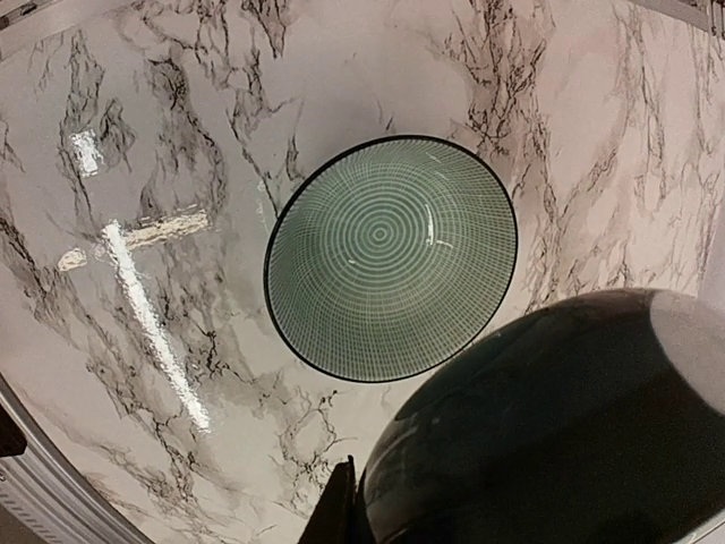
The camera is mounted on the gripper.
The surface at (x=330, y=56) appears at a camera distance of 16.0cm.
The surface at (x=122, y=358) appears at a camera distance of 19.3cm.
Looking at the surface at (x=395, y=34) and the surface at (x=338, y=436), the one further back is the surface at (x=338, y=436).
From where the picture was taken, the surface at (x=118, y=516) is about 25.0cm away.
Seen from the camera, the surface at (x=124, y=299) lies at a depth of 18.0cm.
The distance from the camera to the surface at (x=42, y=314) is 16.5cm.
